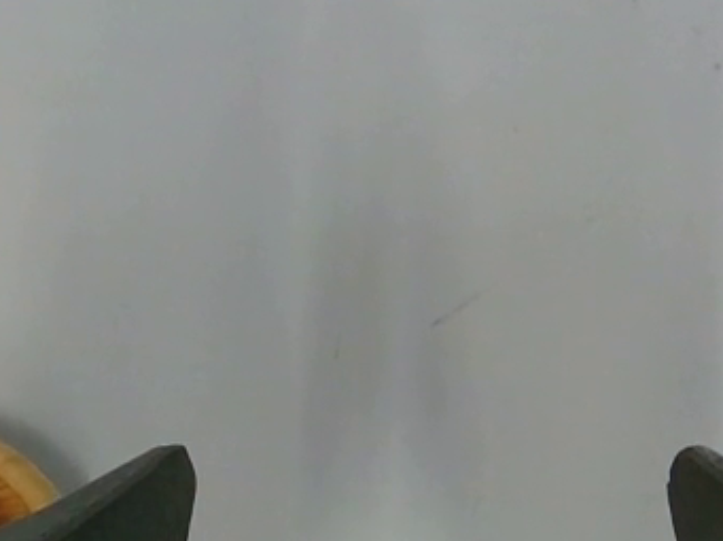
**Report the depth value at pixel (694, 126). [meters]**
around 0.338 meters

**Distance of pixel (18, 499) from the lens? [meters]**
around 0.294 meters

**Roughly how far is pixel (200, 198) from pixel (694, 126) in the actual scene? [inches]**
around 8.0 inches

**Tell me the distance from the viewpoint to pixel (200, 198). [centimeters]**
around 33.1 centimeters

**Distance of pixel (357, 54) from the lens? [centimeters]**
around 34.2 centimeters

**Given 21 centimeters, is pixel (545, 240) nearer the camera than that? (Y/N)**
N

